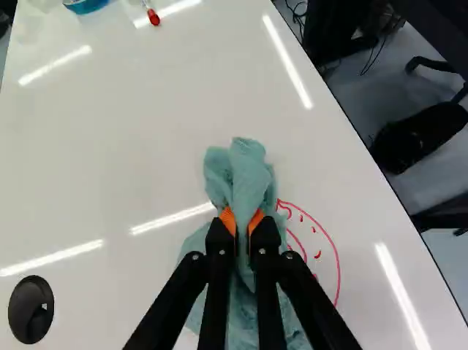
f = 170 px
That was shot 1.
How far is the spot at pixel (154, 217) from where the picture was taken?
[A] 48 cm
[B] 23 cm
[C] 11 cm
B
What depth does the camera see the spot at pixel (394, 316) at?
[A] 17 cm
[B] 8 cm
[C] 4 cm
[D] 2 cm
A
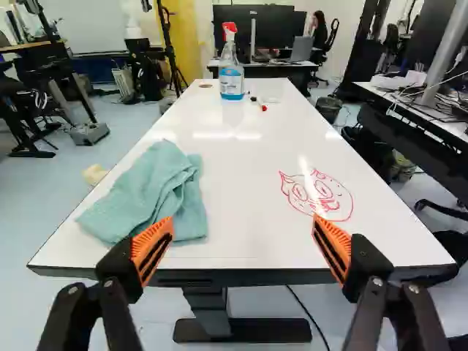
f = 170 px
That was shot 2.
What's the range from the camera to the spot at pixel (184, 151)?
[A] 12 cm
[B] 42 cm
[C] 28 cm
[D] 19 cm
B
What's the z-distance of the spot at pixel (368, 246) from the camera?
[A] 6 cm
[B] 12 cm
B
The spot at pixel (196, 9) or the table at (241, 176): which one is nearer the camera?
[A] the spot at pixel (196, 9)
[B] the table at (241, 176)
B
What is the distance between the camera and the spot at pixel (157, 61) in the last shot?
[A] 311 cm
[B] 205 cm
A
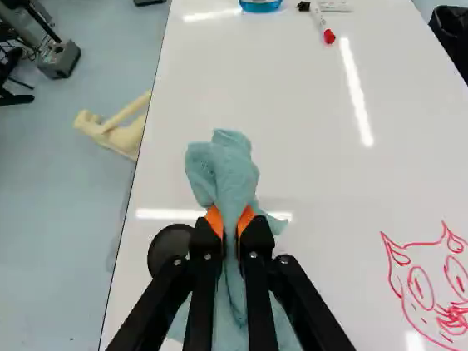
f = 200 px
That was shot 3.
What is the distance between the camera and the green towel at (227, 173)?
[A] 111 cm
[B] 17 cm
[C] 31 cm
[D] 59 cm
B
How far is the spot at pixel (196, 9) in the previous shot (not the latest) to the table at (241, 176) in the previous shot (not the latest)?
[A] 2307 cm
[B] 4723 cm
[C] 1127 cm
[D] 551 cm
D
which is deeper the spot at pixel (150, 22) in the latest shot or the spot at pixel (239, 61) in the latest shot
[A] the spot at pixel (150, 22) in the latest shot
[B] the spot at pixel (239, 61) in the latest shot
A
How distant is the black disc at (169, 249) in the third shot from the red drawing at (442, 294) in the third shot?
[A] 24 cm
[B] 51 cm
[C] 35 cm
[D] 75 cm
C
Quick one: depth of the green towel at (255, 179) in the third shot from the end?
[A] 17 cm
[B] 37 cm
A
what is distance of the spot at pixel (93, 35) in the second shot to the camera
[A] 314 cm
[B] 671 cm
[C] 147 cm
A
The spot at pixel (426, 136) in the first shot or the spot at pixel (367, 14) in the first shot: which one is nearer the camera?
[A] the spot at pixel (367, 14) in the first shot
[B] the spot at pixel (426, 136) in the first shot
B
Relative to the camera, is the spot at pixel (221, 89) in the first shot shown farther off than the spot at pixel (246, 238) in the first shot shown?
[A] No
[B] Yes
B
